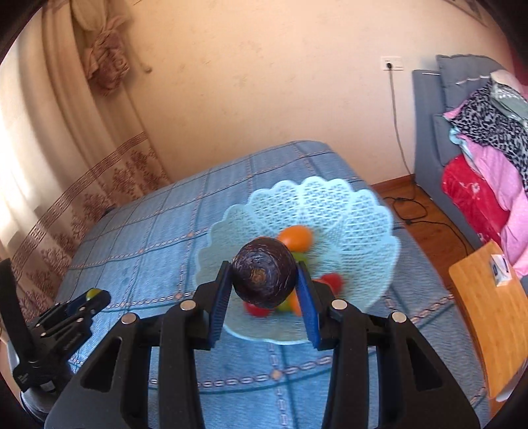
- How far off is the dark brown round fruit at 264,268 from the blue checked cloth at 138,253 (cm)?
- 37.2 centimeters.
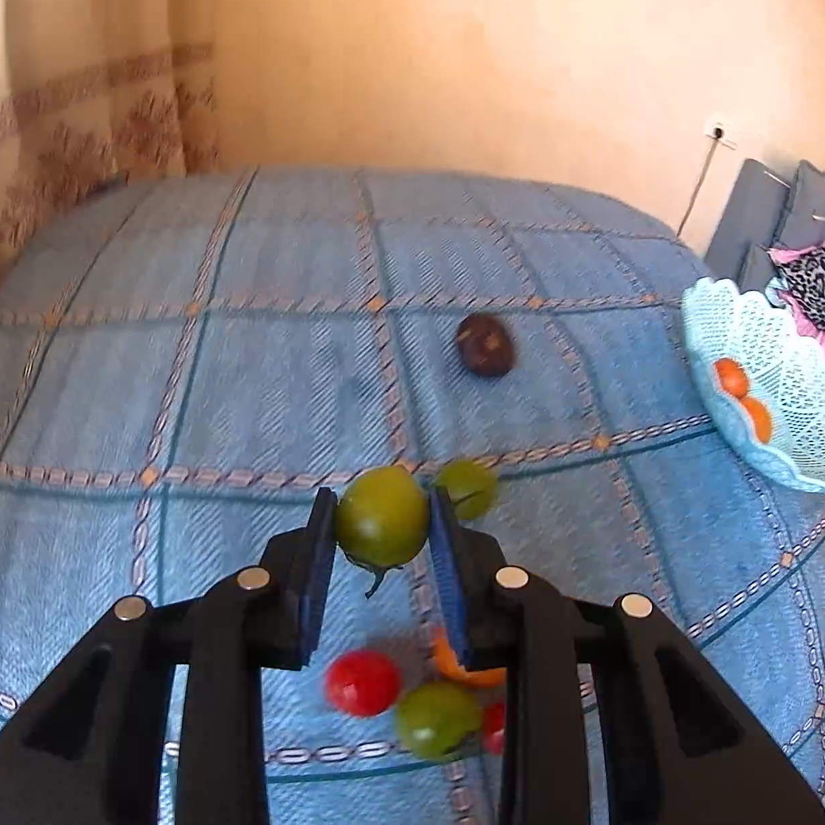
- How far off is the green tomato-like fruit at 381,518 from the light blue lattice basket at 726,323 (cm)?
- 37.7 centimeters.
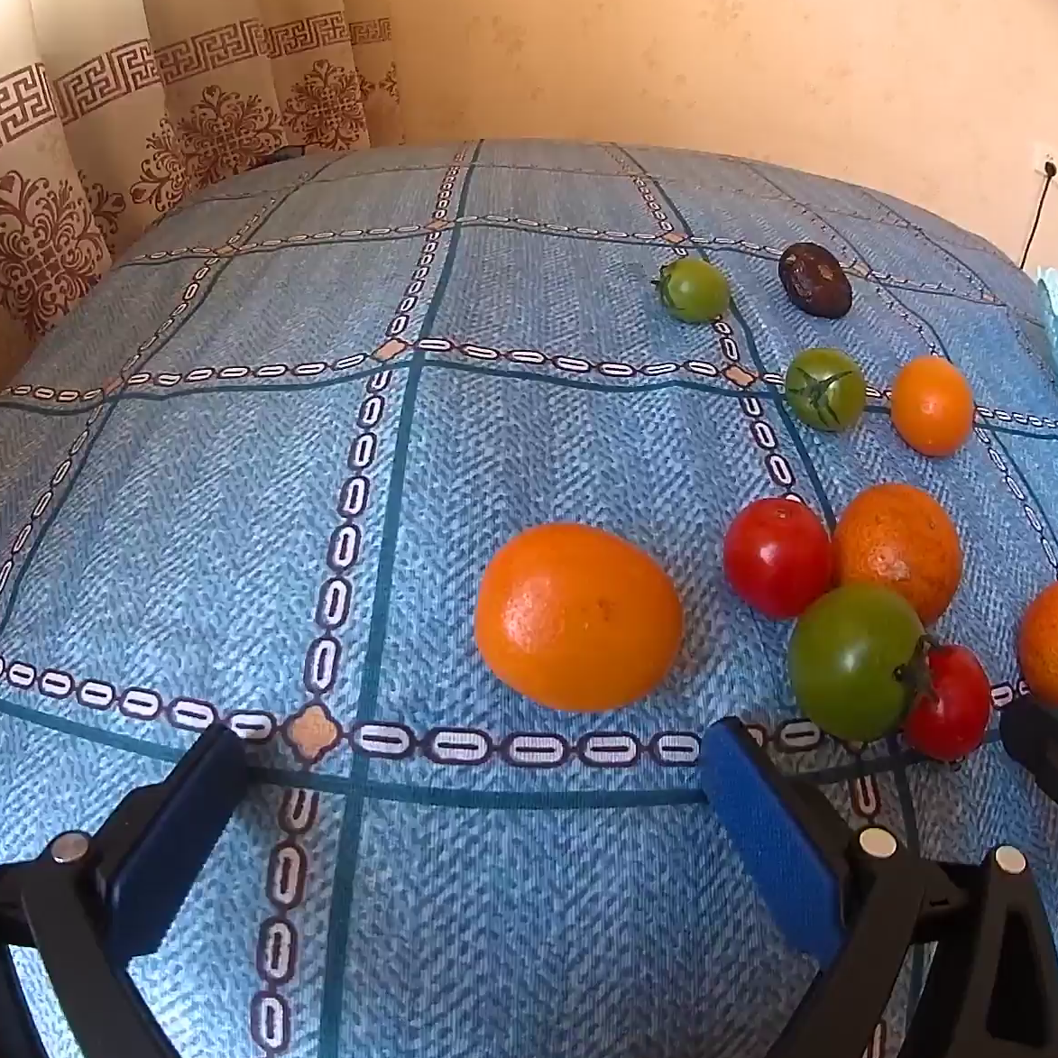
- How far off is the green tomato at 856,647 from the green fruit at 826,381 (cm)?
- 10.4 centimeters.
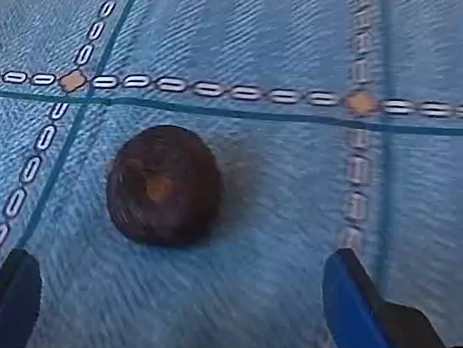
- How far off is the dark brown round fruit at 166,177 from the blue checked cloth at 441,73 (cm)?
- 12.9 centimeters.
